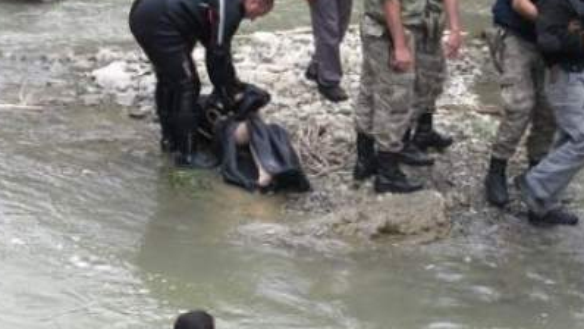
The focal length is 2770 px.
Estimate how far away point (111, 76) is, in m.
18.69
